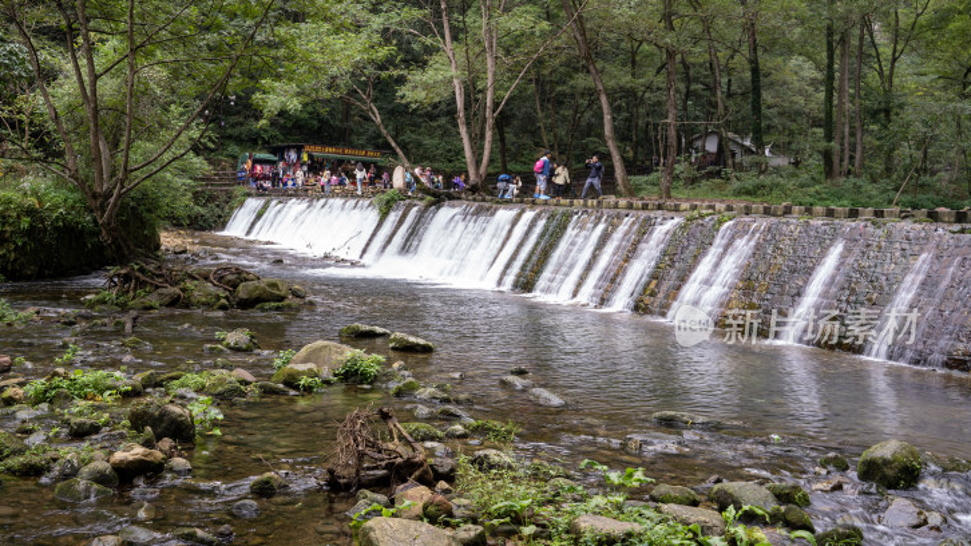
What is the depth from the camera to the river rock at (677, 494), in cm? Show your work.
Edges: (650, 493), (699, 498)
Actual span across the line of sight ≈ 34.5 cm
Apparent span = √((699 - 650)² + (498 - 493)²) = 49 px
Focal length ≈ 740 px
Distance from the camera = focal length × actual span / apparent span = 740 × 34.5 / 49 = 521.0 cm
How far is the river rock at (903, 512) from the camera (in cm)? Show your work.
Edges: (881, 516), (925, 516)
Actual span across the line of sight ≈ 30.3 cm
Apparent span = 925 - 881 = 44 px
Distance from the camera = focal length × actual span / apparent span = 740 × 30.3 / 44 = 509.6 cm
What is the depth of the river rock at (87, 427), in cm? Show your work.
Edges: (67, 427), (102, 427)
Actual span across the line of sight ≈ 28.9 cm
Apparent span = 102 - 67 = 35 px
Distance from the camera = focal length × actual span / apparent span = 740 × 28.9 / 35 = 611.0 cm
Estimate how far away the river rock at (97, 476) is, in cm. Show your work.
Edges: (80, 469), (118, 481)
Actual span across the line of sight ≈ 28.7 cm
Apparent span = √((118 - 80)² + (481 - 469)²) = 40 px
Distance from the camera = focal length × actual span / apparent span = 740 × 28.7 / 40 = 531.0 cm
